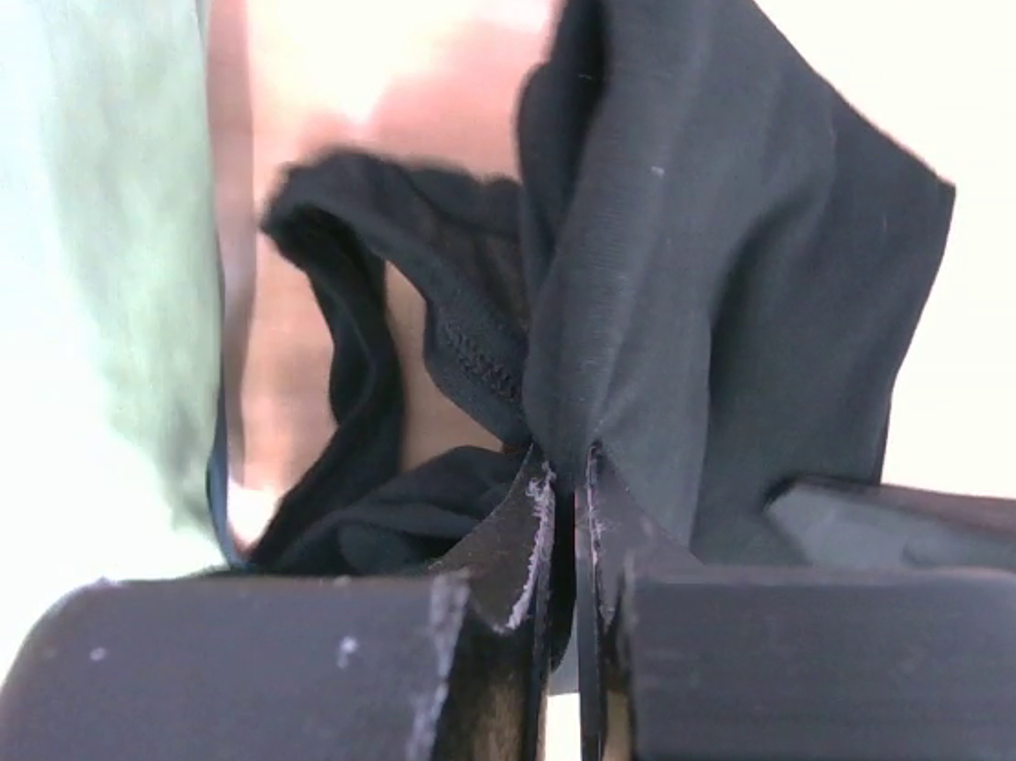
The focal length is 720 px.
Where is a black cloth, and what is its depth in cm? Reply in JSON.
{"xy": [692, 295], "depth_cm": 19.1}
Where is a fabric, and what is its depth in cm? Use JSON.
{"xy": [103, 503], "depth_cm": 18.4}
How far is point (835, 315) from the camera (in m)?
0.212
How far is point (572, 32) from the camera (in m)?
0.156
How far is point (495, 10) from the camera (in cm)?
21.4
